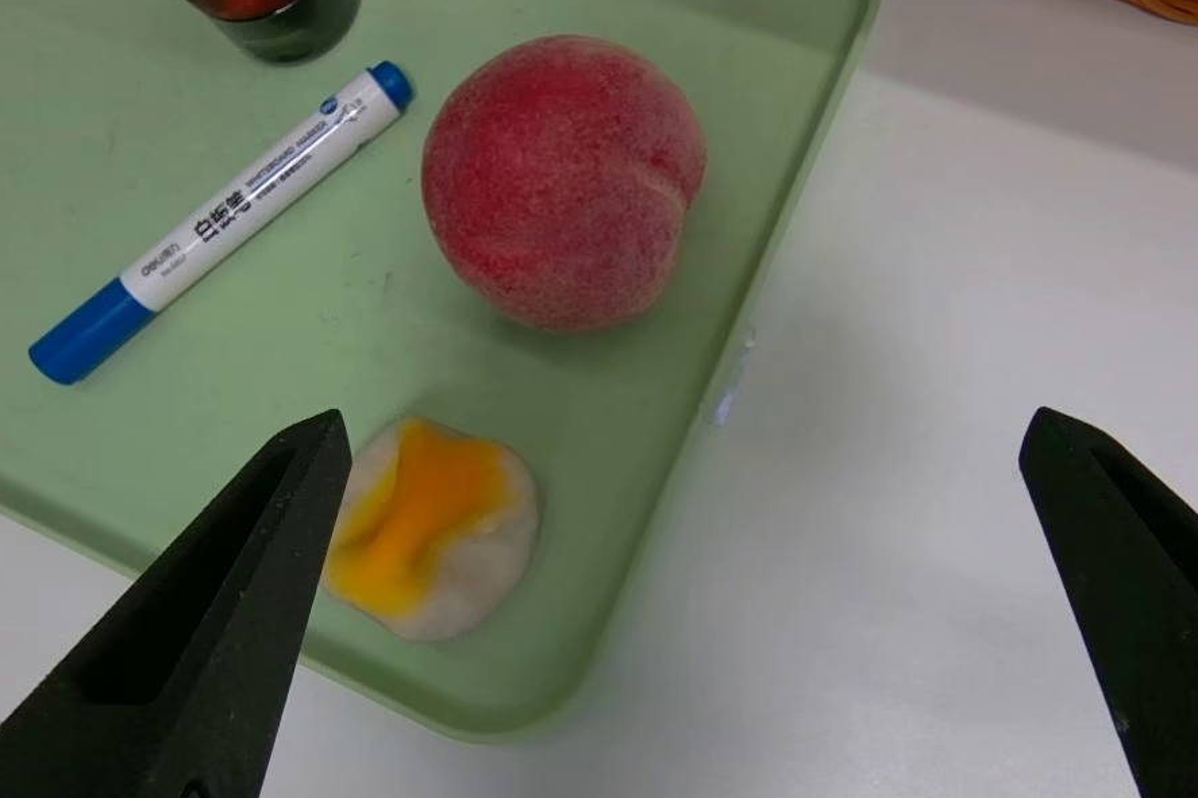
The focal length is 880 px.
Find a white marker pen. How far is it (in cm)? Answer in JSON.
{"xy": [357, 114], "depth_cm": 26.5}
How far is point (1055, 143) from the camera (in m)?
0.25
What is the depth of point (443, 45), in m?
0.28
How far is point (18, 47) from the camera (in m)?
0.30
